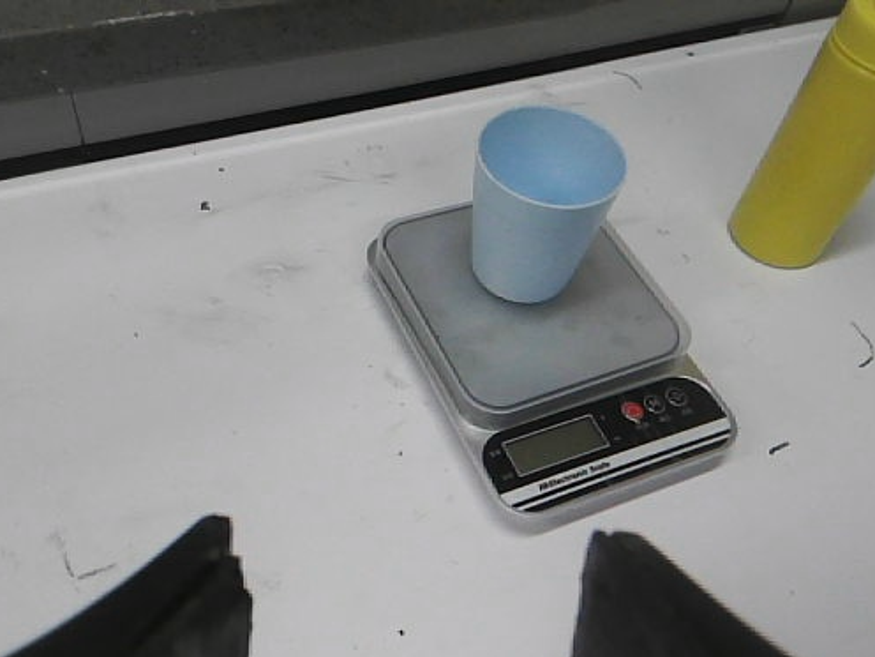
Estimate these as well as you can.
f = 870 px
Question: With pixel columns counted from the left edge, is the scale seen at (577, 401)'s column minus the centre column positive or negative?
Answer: positive

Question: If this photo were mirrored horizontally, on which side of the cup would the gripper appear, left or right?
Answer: right

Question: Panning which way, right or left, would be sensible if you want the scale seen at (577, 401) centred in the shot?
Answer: right

